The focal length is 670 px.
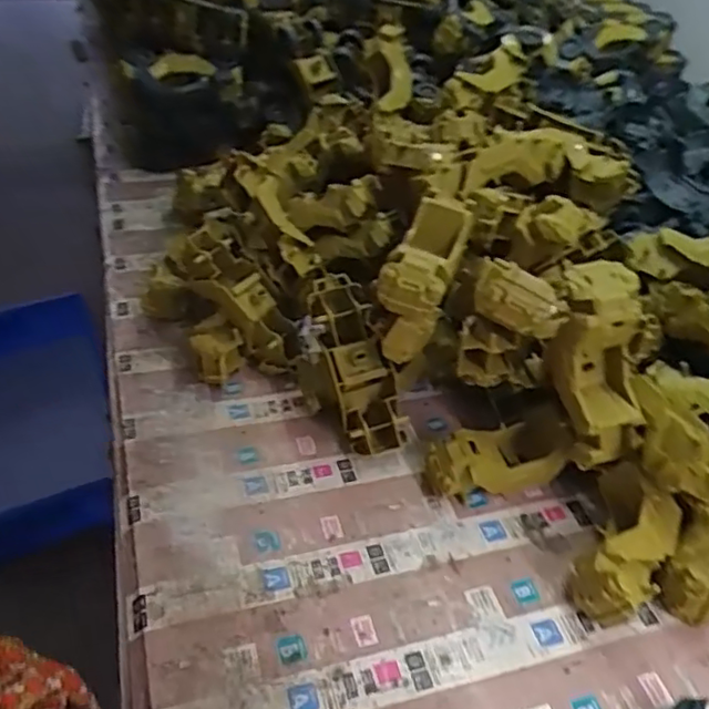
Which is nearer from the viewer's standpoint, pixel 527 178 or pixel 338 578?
pixel 338 578

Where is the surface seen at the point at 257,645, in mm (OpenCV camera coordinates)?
(-71, 214, 493)

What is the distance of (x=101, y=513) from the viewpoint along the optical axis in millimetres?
1378

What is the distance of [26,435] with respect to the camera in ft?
5.02

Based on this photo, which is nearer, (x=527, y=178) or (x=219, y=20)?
(x=527, y=178)

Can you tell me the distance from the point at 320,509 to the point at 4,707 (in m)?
0.30

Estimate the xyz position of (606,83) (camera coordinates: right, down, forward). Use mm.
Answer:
(405, -435, 1077)

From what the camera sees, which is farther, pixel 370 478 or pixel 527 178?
pixel 527 178

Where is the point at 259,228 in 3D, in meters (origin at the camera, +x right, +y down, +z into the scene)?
(-0.104, -0.139, 0.739)

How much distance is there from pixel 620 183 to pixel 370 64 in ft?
1.48

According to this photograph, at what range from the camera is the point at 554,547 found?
57.9 centimetres

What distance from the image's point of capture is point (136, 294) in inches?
32.72

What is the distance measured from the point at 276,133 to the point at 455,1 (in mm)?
381

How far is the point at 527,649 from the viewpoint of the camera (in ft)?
1.65

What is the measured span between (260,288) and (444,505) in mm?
297

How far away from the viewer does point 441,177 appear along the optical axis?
0.70m

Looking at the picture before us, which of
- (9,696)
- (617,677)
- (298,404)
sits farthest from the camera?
(298,404)

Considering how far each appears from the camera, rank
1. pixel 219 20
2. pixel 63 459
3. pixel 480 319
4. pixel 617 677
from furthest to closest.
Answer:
1. pixel 63 459
2. pixel 219 20
3. pixel 480 319
4. pixel 617 677

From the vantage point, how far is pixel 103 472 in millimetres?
1400

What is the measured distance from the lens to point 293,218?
2.485ft

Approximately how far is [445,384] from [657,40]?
960mm

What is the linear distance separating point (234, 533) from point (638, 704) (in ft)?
1.09

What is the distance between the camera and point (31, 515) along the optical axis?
4.379 feet
